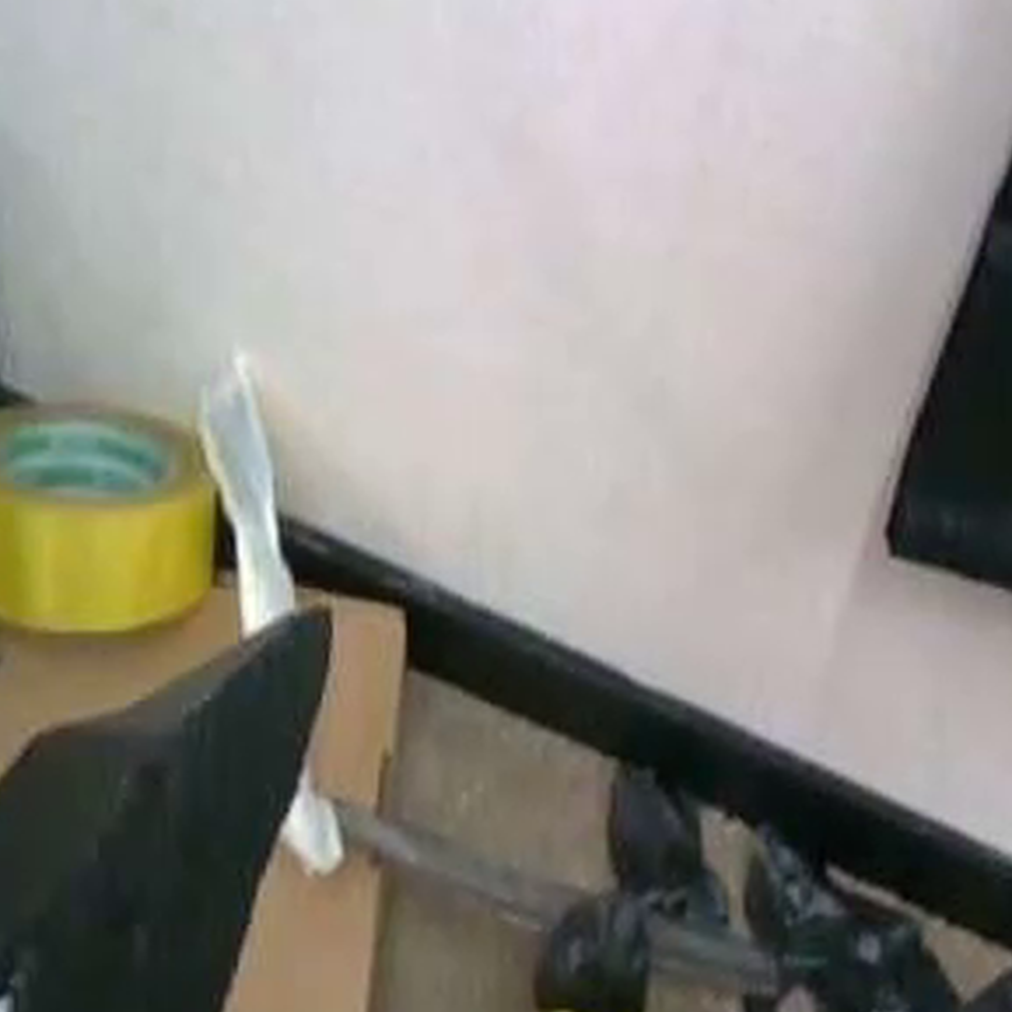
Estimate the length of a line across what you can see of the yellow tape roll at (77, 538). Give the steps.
Actual span ≈ 11.1 cm
Endpoints: (77, 407), (77, 632)
Span in the image = 632 - 407 = 225 px
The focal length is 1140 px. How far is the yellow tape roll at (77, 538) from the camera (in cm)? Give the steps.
Depth = focal length × actual span / span in the image = 1140 × 11.1 / 225 = 56.2 cm
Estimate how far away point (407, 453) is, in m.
0.58
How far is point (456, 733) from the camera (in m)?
0.65
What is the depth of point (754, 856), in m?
0.66
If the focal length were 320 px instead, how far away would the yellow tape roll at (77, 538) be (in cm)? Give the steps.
Depth = focal length × actual span / span in the image = 320 × 11.1 / 225 = 15.8 cm
